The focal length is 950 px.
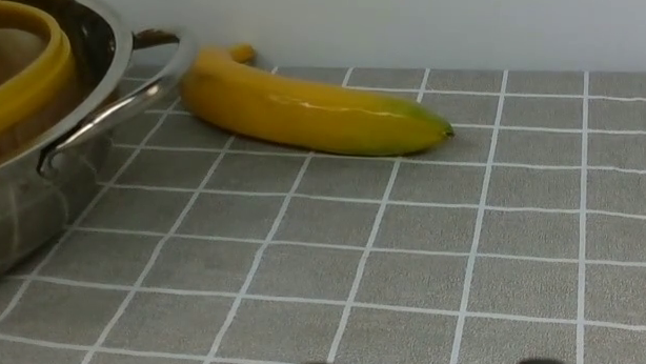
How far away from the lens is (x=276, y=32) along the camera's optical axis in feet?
2.020

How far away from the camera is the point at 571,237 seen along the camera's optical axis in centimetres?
43.1

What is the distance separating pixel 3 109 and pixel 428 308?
0.645 feet

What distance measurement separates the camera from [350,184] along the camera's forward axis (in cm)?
48.7

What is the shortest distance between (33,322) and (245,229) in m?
0.103

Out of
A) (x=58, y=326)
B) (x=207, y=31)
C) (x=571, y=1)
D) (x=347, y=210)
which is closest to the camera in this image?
(x=58, y=326)

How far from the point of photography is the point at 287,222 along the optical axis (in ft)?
1.512

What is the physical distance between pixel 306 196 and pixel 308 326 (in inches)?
3.99

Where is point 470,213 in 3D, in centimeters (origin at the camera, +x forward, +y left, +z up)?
(45.5, -7.1, -1.5)

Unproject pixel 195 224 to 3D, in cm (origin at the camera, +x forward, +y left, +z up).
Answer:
(46.6, 6.1, -2.1)

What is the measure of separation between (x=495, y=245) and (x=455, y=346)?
0.072 metres

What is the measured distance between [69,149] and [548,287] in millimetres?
211

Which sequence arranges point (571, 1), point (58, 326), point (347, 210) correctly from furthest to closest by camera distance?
point (571, 1), point (347, 210), point (58, 326)

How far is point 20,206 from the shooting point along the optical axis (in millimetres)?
413

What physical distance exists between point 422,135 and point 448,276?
0.107 m

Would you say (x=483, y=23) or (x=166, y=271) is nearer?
(x=166, y=271)

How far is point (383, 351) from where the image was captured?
377 millimetres

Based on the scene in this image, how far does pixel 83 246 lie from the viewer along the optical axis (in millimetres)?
458

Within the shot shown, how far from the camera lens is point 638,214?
0.443 m

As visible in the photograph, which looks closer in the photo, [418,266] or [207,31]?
[418,266]

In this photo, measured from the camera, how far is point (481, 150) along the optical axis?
19.88 inches

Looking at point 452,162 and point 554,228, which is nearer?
point 554,228

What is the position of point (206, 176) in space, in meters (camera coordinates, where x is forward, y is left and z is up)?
(0.505, 0.061, 0.003)
